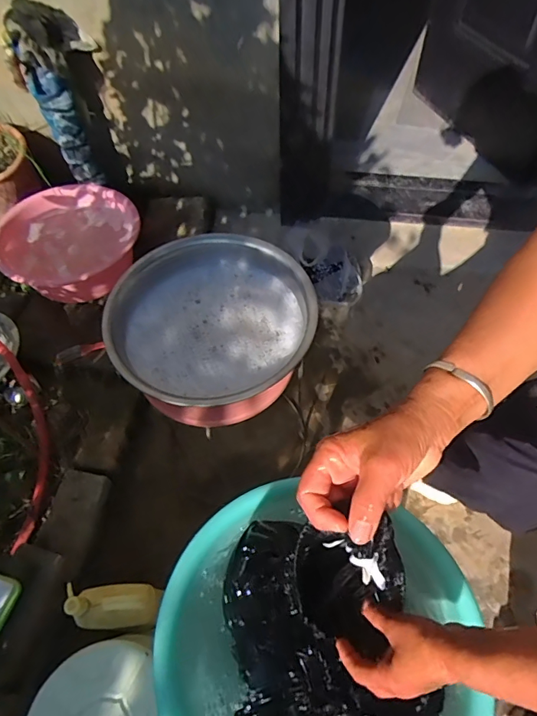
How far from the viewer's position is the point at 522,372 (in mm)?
352

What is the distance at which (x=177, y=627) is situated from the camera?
497 millimetres

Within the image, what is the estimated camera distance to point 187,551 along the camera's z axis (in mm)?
520

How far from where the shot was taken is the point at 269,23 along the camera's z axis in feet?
3.791

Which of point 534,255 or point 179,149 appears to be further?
point 179,149

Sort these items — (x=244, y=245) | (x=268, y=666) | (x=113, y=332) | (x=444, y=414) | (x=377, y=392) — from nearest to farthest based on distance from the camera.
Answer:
1. (x=444, y=414)
2. (x=268, y=666)
3. (x=113, y=332)
4. (x=244, y=245)
5. (x=377, y=392)

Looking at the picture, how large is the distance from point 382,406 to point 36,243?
1.182 m

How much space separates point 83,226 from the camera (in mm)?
1485

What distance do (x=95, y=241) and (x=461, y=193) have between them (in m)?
1.264

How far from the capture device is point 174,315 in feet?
2.682

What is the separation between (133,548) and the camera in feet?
3.324

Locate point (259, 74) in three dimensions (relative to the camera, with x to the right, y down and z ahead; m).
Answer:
(-0.023, -0.754, 1.195)

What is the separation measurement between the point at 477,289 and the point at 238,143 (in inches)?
34.20

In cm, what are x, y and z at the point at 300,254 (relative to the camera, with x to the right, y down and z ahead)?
(9.4, -30.8, 133.6)

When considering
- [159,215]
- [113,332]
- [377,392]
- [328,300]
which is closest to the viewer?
[113,332]

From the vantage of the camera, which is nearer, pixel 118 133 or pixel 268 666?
pixel 268 666

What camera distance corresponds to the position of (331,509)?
32.0 centimetres

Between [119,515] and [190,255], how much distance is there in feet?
2.067

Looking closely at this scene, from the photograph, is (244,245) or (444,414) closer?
(444,414)

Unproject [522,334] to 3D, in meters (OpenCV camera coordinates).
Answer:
(0.193, -0.018, 0.343)

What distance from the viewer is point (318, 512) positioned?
1.046 feet

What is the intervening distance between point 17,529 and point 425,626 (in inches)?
39.28

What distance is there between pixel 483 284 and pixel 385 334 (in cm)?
36.4
